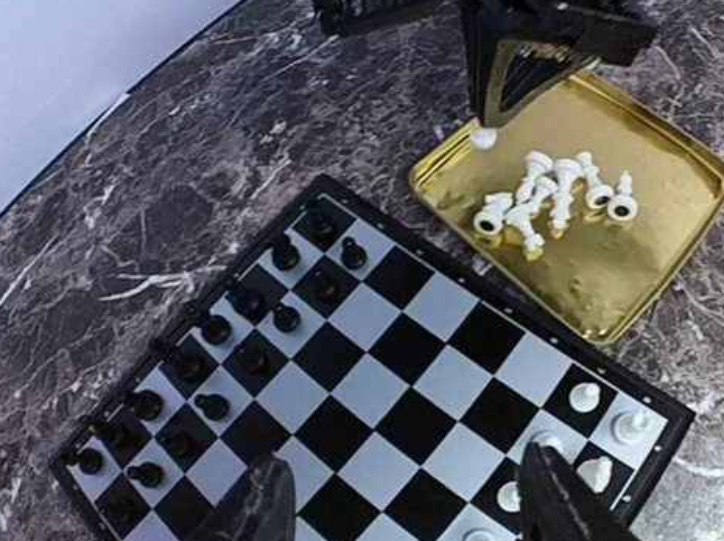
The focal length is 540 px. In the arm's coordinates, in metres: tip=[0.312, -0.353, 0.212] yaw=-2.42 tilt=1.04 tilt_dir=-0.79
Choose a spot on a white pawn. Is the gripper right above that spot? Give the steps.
White pawn: at (489, 221)
Going straight down, the gripper lands at: (441, 504)
Gap right in the image ≈ 0.037 m
Gap up in the image ≈ 0.168 m
Image right, in the arm's axes = (cos(yaw), sin(yaw)) = (cos(-2.42), sin(-2.42)) = (-0.751, -0.661)
Image up, in the arm's axes = (-sin(yaw), cos(yaw)) = (0.661, -0.751)
Move = gap right × image right + gap up × image up = 0.037 × (-0.751, -0.661) + 0.168 × (0.661, -0.751) = (0.083, -0.151) m
Goal = tip + move = (0.312, -0.353) + (0.083, -0.151) = (0.395, -0.504) m
Length of the move = √(0.083² + (-0.151)²) = 0.172 m
Lined up (within 0.02 m)? 0.172 ≥ 0.02, so no
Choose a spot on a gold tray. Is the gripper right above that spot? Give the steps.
Gold tray: at (597, 277)
Going straight down, the gripper lands at: (441, 504)
Gap right in the image ≈ 0.102 m
Gap up in the image ≈ 0.129 m
Image right, in the arm's axes = (cos(yaw), sin(yaw)) = (cos(-2.42), sin(-2.42)) = (-0.751, -0.661)
Image up, in the arm's axes = (-sin(yaw), cos(yaw)) = (0.661, -0.751)
Move = gap right × image right + gap up × image up = 0.102 × (-0.751, -0.661) + 0.129 × (0.661, -0.751) = (0.009, -0.164) m
Goal = tip + move = (0.312, -0.353) + (0.009, -0.164) = (0.321, -0.517) m
Length of the move = √(0.009² + (-0.164)²) = 0.164 m
Lined up (within 0.02 m)? 0.164 ≥ 0.02, so no
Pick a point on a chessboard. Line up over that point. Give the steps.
Chessboard: at (347, 353)
Going straight down, the gripper lands at: (441, 504)
Gap right in the image ≈ -0.050 m
Gap up in the image ≈ 0.087 m
Image right, in the arm's axes = (cos(yaw), sin(yaw)) = (cos(-2.42), sin(-2.42)) = (-0.751, -0.661)
Image up, in the arm's axes = (-sin(yaw), cos(yaw)) = (0.661, -0.751)
Move = gap right × image right + gap up × image up = -0.050 × (-0.751, -0.661) + 0.087 × (0.661, -0.751) = (0.095, -0.032) m
Goal = tip + move = (0.312, -0.353) + (0.095, -0.032) = (0.407, -0.385) m
Length of the move = √(0.095² + (-0.032)²) = 0.100 m
Lined up before moving (within 0.02 m)? 0.100 ≥ 0.02, so no
